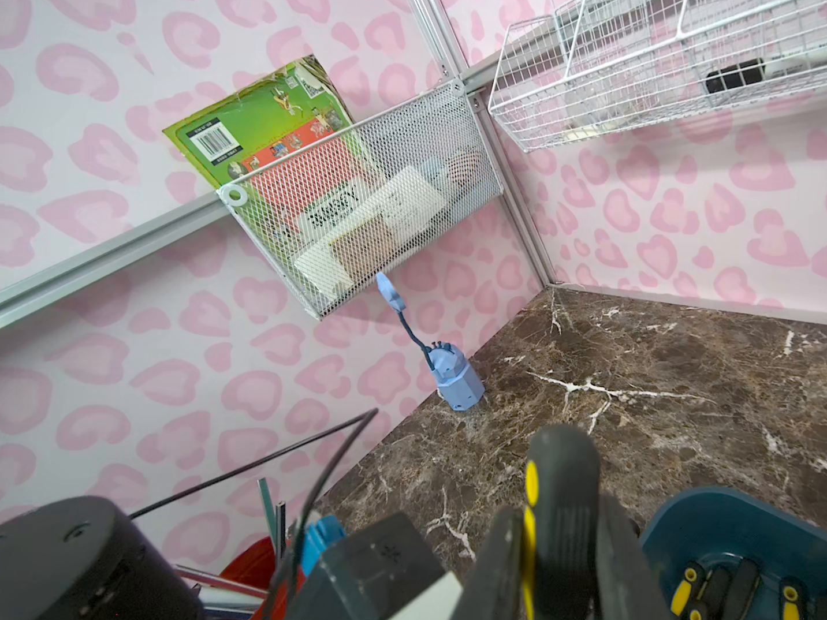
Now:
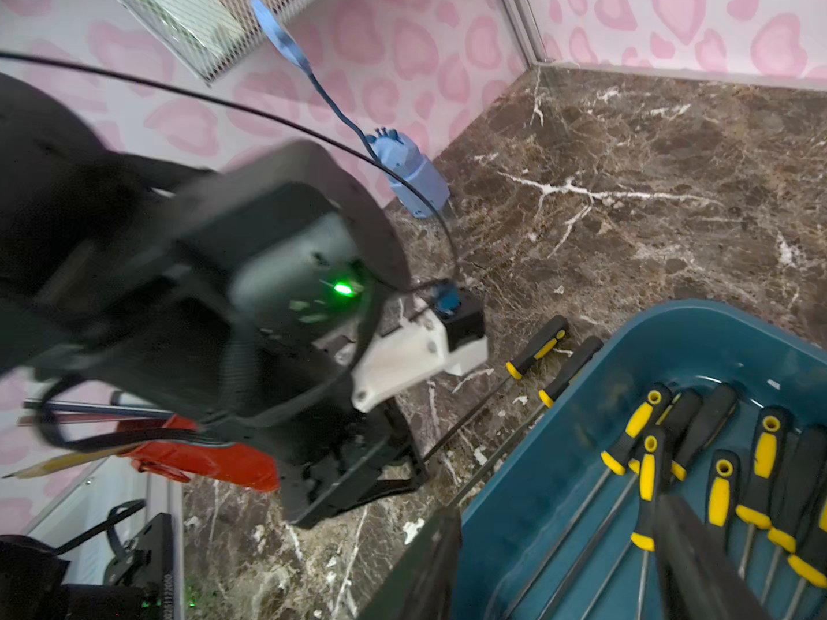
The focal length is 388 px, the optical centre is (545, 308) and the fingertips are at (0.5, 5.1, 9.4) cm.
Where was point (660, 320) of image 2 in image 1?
[686, 504]
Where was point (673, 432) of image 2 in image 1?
[712, 606]
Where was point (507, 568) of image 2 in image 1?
out of view
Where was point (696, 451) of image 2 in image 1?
out of view
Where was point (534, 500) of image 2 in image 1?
out of view
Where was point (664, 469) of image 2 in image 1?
out of view
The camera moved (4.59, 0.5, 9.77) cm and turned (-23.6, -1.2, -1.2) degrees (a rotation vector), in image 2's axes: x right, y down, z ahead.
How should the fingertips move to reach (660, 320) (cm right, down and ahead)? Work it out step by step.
Same point in image 1: (686, 504)
Lens distortion: small, but non-square pixels can throw off triangulation
Depth ≈ 23.3 cm
Right of the camera = (x − centre x) × depth / focal length = (660 − 545) × 23.3 / 388 = 6.9 cm
Down from the camera = (y − centre y) × depth / focal length = (320 − 308) × 23.3 / 388 = 0.7 cm
From the fingertips = (right, down, depth) − fingertips = (6.9, 0.7, 23.3) − (0.5, 5.1, 9.4) = (6.4, -4.4, 13.9) cm
Would closing now pinch that exact spot? no
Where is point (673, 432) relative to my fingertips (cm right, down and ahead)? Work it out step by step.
Same point in image 1: (712, 606)
Lens distortion: small, but non-square pixels can throw off triangulation
Depth ≈ 23.6 cm
Right of the camera ≈ 7.8 cm
Down from the camera ≈ 7.1 cm
From the fingertips = (right, down, depth) − fingertips = (7.8, 7.1, 23.6) − (0.5, 5.1, 9.4) = (7.3, 2.0, 14.2) cm
Would closing now pinch that exact spot? no
